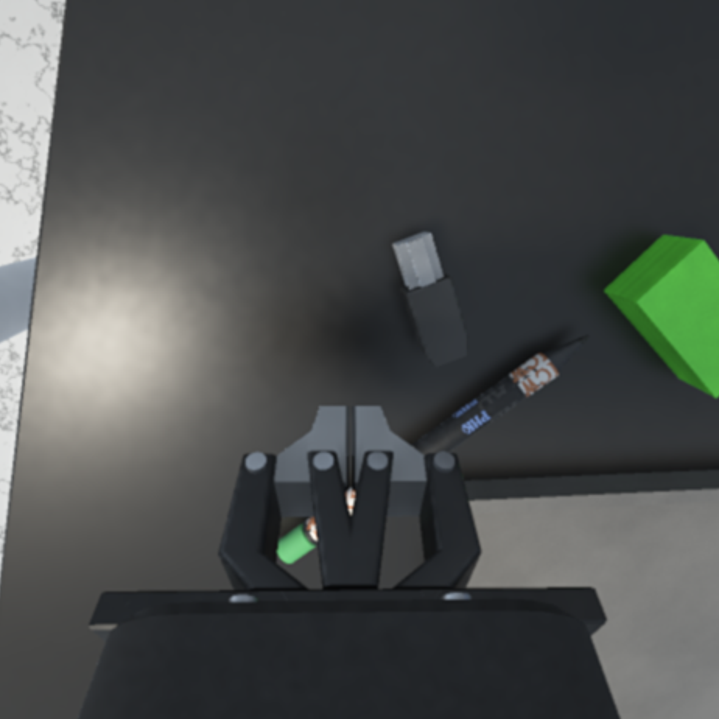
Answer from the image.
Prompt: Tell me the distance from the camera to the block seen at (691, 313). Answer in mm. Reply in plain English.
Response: Depth: 146 millimeters.

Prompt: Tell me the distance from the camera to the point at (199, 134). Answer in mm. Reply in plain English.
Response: Roughly 126 millimeters.

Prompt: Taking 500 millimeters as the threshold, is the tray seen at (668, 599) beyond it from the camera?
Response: no

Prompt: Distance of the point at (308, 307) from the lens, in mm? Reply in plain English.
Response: Roughly 149 millimeters from the viewpoint.

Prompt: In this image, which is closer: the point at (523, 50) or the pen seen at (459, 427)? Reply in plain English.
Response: The point at (523, 50) is nearer.

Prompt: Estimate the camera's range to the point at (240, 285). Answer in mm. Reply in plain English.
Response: I'd say 144 millimeters.

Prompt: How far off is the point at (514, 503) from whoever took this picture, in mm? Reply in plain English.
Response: Estimated at 175 millimeters.

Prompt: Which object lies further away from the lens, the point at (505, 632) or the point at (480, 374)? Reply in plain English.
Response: The point at (480, 374) is further away.

